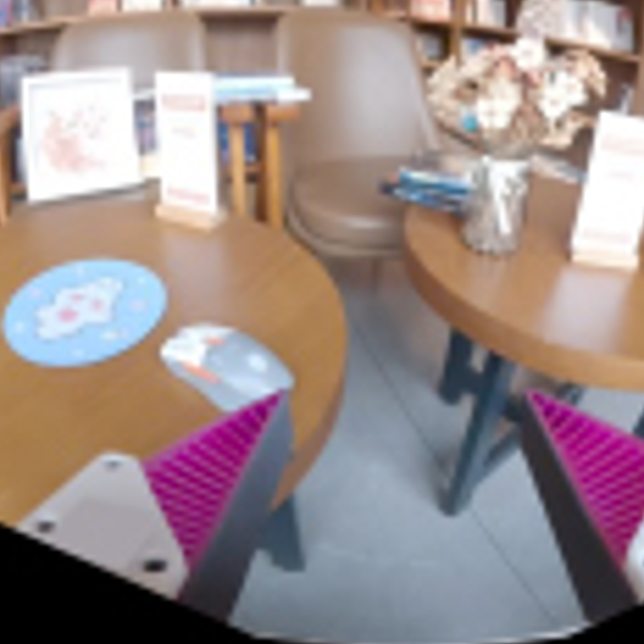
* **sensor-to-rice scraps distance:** Rice scraps not visible.
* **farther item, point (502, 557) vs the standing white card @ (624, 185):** Point (502, 557).
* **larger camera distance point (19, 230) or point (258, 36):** Point (258, 36).
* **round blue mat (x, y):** (86, 308)
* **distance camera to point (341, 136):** 1.257m.
